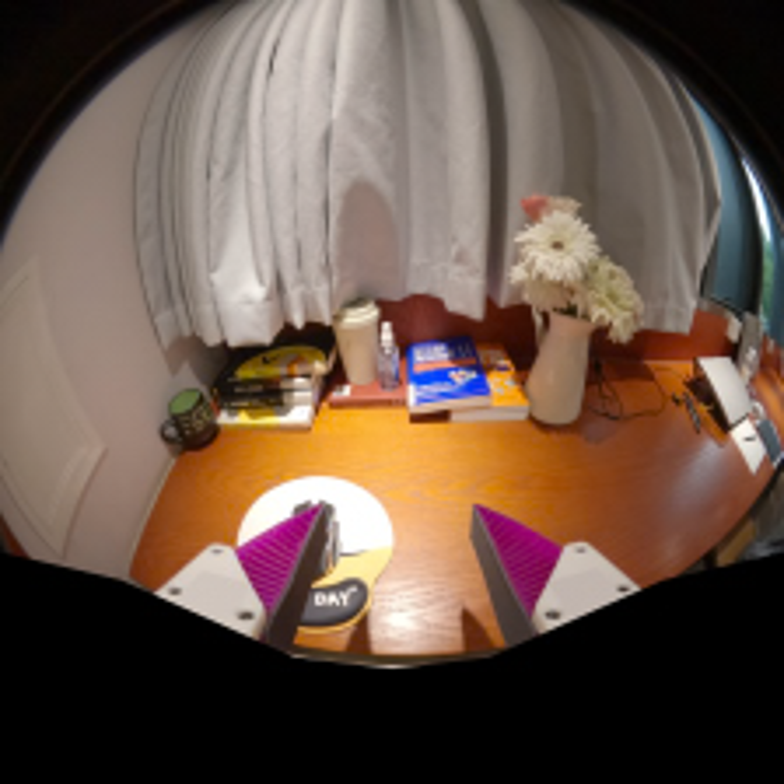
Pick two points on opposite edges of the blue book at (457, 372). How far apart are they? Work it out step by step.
Physical size ~ 13.5 cm
Edges: (412, 377), (482, 370)
Size in the image = sqrt((482 - 412)**2 + (377 - 370)**2) = 70 px
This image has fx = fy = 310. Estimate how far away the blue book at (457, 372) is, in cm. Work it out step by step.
Distance = focal length * physical size / size in the image = 310 * 13.5 / 70 = 59.8 cm
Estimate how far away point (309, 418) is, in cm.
55.6
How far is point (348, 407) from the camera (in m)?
0.60
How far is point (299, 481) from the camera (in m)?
0.46
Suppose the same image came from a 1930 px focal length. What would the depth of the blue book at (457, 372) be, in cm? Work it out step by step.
Distance = focal length * physical size / size in the image = 1930 * 13.5 / 70 = 372.2 cm
